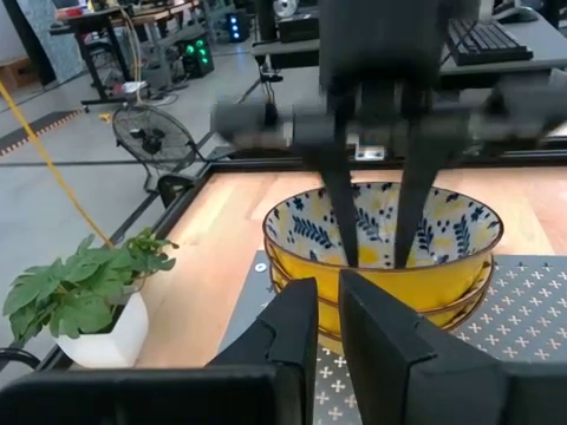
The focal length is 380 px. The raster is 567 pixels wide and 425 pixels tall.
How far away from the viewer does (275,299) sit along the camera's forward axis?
0.086 metres

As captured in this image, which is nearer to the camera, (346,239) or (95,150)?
(346,239)

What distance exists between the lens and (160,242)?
1.420 ft

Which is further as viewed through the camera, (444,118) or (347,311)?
(444,118)

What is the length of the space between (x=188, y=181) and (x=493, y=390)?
0.690 metres

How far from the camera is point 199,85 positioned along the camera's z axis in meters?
4.430

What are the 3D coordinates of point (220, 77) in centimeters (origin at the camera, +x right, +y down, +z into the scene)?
(-75.7, -161.4, 458.1)

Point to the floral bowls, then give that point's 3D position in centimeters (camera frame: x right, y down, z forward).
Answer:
(382, 254), at (6.4, 2.7, 24.8)

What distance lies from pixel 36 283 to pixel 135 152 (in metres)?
2.242

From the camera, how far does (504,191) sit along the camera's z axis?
573mm

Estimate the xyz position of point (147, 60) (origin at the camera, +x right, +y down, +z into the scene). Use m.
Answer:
(-1.577, -1.751, 4.420)

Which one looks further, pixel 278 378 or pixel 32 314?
pixel 32 314

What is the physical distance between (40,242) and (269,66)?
188.3 cm

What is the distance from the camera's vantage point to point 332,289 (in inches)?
6.78

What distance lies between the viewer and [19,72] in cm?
479.4

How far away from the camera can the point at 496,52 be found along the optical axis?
86.9cm

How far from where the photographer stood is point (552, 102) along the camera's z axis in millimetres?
173

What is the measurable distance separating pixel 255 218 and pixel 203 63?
460.1 cm
